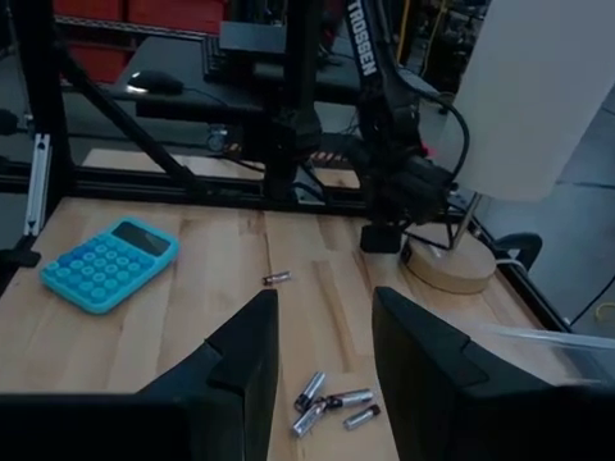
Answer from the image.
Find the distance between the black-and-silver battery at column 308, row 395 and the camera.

43.5 cm

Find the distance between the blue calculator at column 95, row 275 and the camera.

51.0 cm

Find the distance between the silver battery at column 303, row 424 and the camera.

41.0 cm

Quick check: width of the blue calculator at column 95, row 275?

15.6 cm

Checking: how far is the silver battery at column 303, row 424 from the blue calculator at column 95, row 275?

30.0 cm

